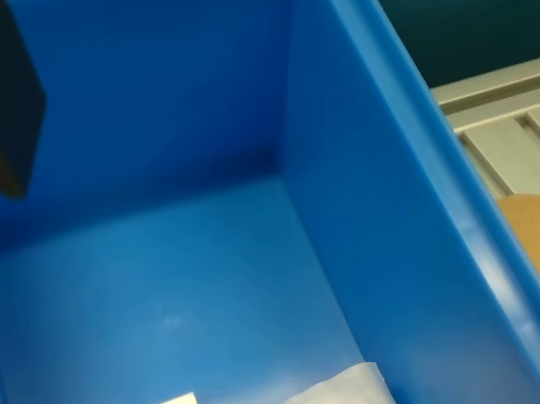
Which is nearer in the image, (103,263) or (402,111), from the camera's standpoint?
(402,111)

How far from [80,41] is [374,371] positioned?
0.151 meters

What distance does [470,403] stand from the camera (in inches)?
8.95

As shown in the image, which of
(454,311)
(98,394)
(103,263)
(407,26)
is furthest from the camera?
(407,26)

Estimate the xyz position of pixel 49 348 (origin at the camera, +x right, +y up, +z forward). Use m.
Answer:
(-0.081, -0.054, 0.300)

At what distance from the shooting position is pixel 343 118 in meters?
0.264

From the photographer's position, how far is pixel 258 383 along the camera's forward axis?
0.969 feet

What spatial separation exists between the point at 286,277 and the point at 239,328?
0.097ft

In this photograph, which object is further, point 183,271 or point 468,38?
point 468,38

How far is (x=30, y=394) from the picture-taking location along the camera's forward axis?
290 millimetres

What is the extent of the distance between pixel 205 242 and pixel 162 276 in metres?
0.023

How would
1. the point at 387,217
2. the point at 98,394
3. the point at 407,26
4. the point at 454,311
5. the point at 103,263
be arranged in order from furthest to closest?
the point at 407,26
the point at 103,263
the point at 98,394
the point at 387,217
the point at 454,311

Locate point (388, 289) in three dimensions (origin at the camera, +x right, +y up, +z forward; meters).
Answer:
(0.039, -0.029, 0.263)

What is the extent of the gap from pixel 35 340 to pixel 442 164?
0.169 meters

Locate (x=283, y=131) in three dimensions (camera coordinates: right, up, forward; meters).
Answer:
(0.005, 0.029, 0.333)

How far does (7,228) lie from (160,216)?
59 mm

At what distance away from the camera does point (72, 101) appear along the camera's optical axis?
0.283 meters

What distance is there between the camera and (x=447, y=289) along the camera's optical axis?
220 mm

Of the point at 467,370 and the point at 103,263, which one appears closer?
the point at 467,370

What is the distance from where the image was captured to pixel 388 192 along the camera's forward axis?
9.53 inches

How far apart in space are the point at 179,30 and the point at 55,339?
0.401 feet

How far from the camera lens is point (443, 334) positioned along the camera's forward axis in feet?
0.756

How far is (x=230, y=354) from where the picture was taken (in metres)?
0.303
